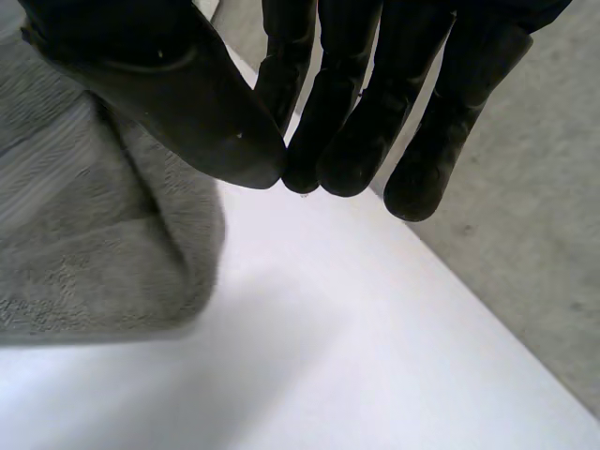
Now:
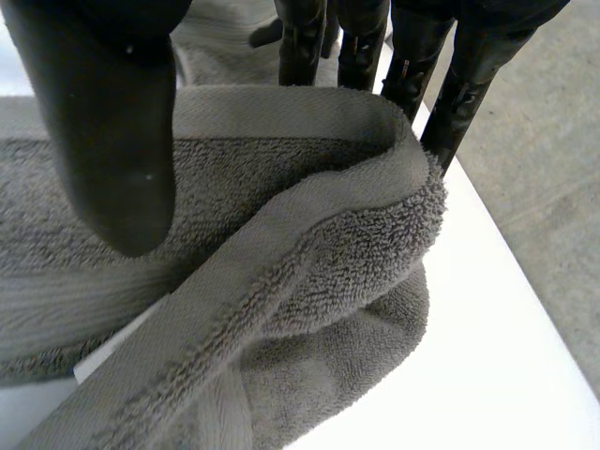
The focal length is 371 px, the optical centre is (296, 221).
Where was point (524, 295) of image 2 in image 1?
[397, 232]
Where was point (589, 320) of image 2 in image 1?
[450, 233]
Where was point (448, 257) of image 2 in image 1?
[320, 226]
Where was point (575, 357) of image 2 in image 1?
[450, 268]
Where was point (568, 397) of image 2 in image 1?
[450, 304]
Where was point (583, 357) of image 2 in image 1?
[455, 265]
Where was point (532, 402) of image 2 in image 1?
[422, 324]
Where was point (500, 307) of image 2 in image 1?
[378, 252]
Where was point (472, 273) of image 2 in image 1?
[345, 232]
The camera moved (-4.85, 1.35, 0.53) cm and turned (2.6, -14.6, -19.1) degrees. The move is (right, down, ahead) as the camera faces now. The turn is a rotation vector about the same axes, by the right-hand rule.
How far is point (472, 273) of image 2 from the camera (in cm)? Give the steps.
In image 1: (345, 232)
Lens distortion: small
Corrected for the turn = (345, 232) rotated by (-2.6, 14.6, 19.1) degrees = (435, 283)
Parallax in x = 435 - 472 = -37 px
Pixels from centre = 435 - 296 = 139 px
Depth = (focal length × move right - pixels from centre × move ahead) / parallax = (371 × (-4.85) - 139 × 0.53) / (-37) = (-1799.35 - 73.67) / (-37) = -1873.02 / (-37) = 50.6 cm
